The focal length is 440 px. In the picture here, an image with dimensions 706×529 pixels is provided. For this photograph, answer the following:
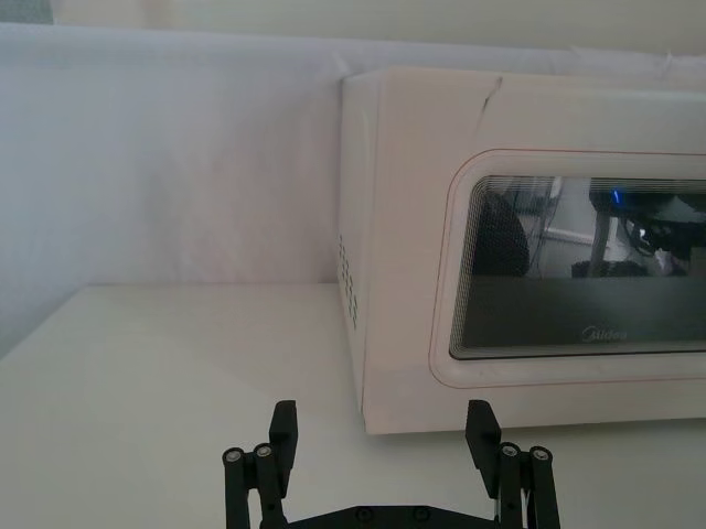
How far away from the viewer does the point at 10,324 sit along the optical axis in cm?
54.5

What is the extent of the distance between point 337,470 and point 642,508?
201 millimetres

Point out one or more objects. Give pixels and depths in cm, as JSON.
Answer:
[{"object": "door", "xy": [574, 277], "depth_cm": 28.9}]

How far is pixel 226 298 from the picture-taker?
52.2cm

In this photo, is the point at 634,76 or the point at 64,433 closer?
the point at 64,433

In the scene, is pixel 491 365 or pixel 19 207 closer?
pixel 491 365

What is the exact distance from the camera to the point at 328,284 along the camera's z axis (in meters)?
0.567

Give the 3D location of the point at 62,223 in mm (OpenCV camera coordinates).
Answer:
(-346, -49, 510)

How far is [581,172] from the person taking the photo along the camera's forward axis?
0.248 meters

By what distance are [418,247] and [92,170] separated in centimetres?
42.2

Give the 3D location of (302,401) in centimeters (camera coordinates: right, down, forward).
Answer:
(-4.6, 11.6, 37.1)

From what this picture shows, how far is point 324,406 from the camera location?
367 mm

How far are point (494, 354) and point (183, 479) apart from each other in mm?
228

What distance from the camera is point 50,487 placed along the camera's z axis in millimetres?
281

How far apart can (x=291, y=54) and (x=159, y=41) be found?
0.137 m

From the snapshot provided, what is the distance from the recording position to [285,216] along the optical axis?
0.535 m

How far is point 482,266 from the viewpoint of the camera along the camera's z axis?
272 millimetres

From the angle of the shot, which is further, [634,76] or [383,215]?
[634,76]
